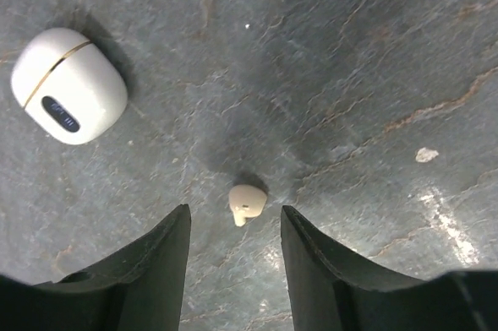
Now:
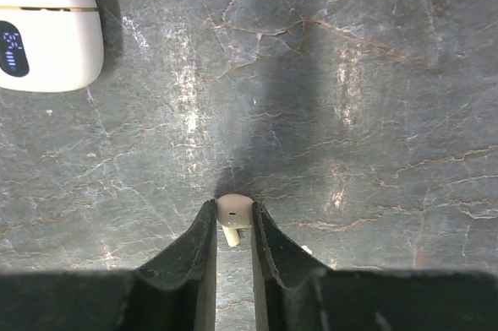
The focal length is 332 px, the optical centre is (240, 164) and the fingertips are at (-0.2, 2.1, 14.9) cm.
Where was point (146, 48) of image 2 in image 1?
[142, 45]
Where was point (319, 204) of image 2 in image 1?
[404, 90]
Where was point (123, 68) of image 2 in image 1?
[142, 75]
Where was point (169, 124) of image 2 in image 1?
[203, 98]
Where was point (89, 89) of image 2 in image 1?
[137, 109]
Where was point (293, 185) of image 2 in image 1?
[355, 85]
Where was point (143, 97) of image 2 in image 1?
[170, 89]
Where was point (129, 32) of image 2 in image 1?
[124, 42]
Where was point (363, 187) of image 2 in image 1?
[451, 33]
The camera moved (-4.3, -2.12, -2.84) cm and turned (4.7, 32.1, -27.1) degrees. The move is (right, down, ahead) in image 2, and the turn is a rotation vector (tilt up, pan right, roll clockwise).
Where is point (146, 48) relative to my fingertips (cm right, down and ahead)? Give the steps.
Match in image 1: (142, 45)
Lens distortion: small
With the camera's turn undone = (142, 45) rotated by (-4.7, -32.1, 27.1) degrees = (-18, -53)
Parallax in x = -18 − 146 = -164 px
Pixels from centre = -18 − 240 = -258 px
Depth = (focal length × move right − pixels from centre × move ahead) ÷ parallax = (332 × (-4.3) − (-258) × (-2.84)) ÷ (-164) = (-1427.6 − 732.72) ÷ (-164) = -2160.32 ÷ (-164) = 13.2 cm
Right of the camera = (x − centre x) × depth ÷ focal length = (146 − 240) × 13.2 ÷ 332 = -3.7 cm
Down from the camera = (y − centre y) × depth ÷ focal length = (48 − 164) × 13.2 ÷ 332 = -4.6 cm
From the fingertips = (right, down, depth) − fingertips = (-3.7, -4.6, 13.2) − (-0.2, 2.1, 14.9) = (-3.5, -6.7, -1.7) cm
Between the fingers? no
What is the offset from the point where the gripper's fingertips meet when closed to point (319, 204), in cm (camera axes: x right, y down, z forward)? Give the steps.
Match in image 1: (404, 90)
Lens distortion: small
With the camera's turn undone = (404, 90) rotated by (-4.7, -32.1, 27.1) degrees = (219, 156)
Parallax in x = 219 − 319 = -100 px
Pixels from centre = 219 − 240 = -21 px
Depth = (focal length × move right − pixels from centre × move ahead) ÷ parallax = (332 × (-4.3) − (-21) × (-2.84)) ÷ (-100) = (-1427.6 − 59.64) ÷ (-100) = -1487.24 ÷ (-100) = 14.9 cm
Right of the camera = (x − centre x) × depth ÷ focal length = (319 − 240) × 14.9 ÷ 332 = 3.5 cm
Down from the camera = (y − centre y) × depth ÷ focal length = (204 − 164) × 14.9 ÷ 332 = 1.8 cm
From the fingertips = (right, down, depth) − fingertips = (3.5, 1.8, 14.9) − (-0.2, 2.1, 14.9) = (3.7, -0.3, 0.0) cm
Between the fingers? maybe
